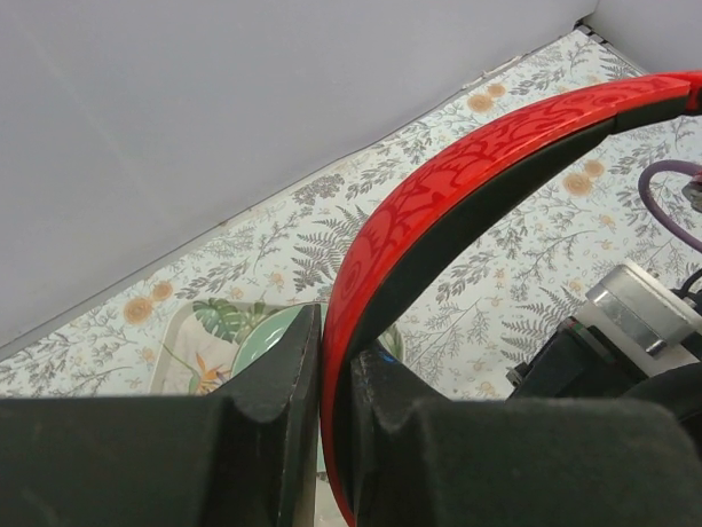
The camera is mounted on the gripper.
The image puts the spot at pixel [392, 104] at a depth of 697 millimeters.
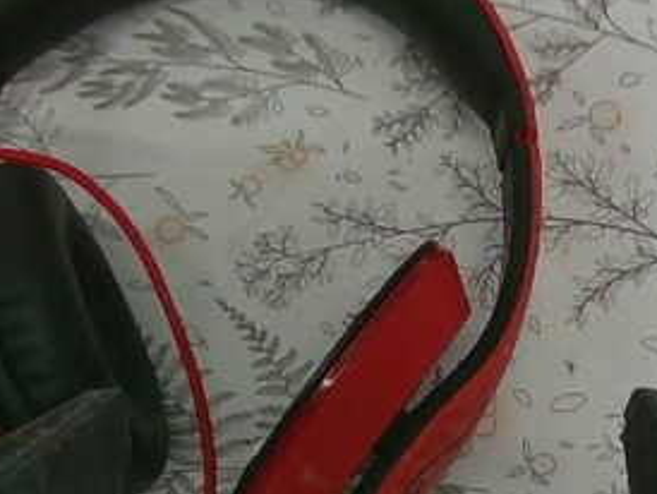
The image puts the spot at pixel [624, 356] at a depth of 265 millimeters.
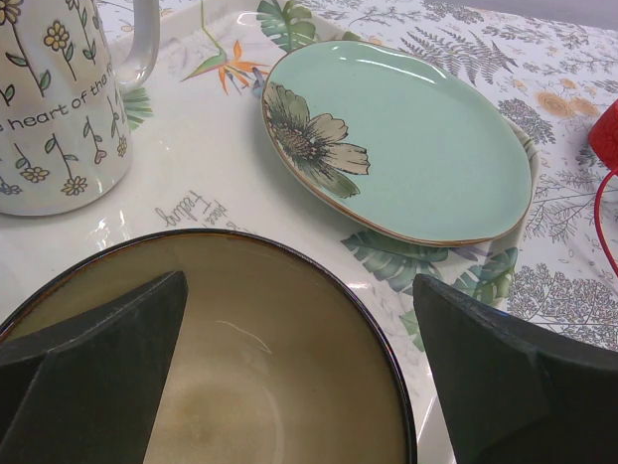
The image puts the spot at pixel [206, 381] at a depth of 162 millimeters.
